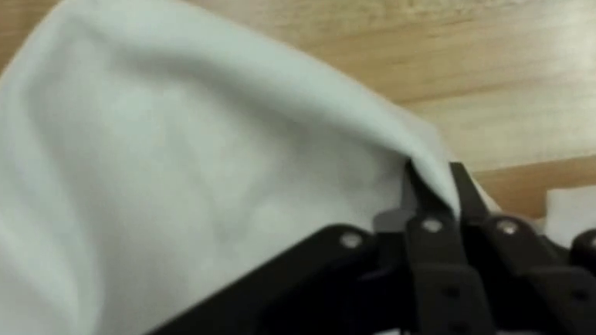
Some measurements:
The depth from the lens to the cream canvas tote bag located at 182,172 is 19.3 centimeters.
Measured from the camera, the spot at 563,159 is 19.1 centimeters away.
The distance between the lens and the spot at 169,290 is 19.8 centimeters.
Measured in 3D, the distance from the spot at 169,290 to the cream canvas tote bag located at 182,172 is 4.1 centimeters.
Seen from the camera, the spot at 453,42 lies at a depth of 18.6 centimeters.
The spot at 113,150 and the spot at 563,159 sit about 15.2 centimeters from each other.
